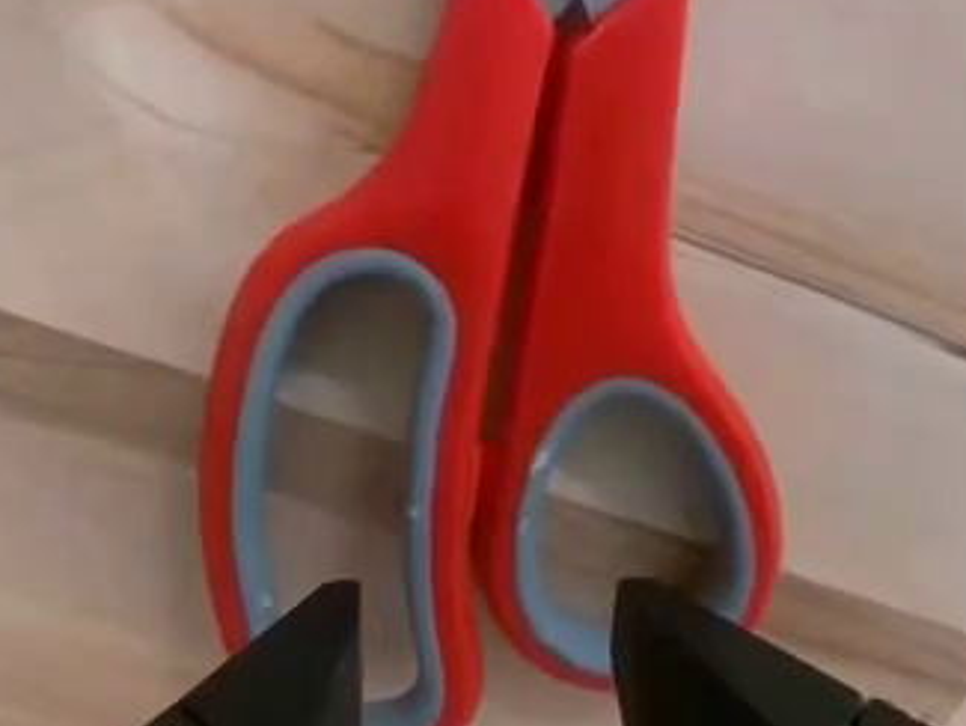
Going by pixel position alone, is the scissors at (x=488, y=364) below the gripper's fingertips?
No.

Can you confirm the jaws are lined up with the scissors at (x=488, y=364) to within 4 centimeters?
Yes.

